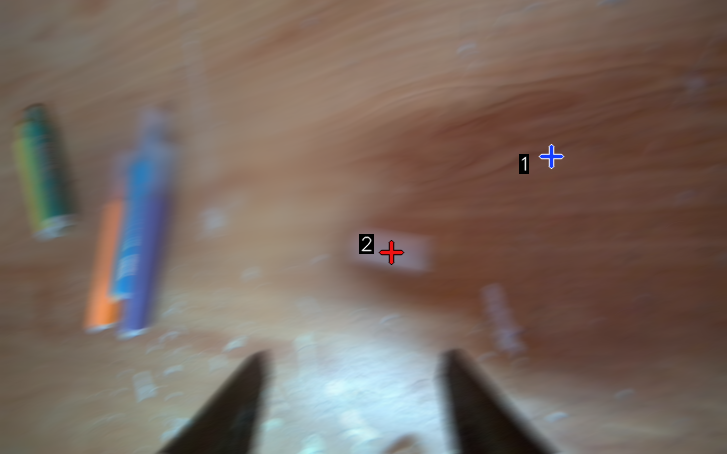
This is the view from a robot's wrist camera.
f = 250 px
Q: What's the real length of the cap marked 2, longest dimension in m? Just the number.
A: 0.037
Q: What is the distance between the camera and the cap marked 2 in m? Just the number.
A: 0.118
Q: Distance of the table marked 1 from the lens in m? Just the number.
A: 0.105
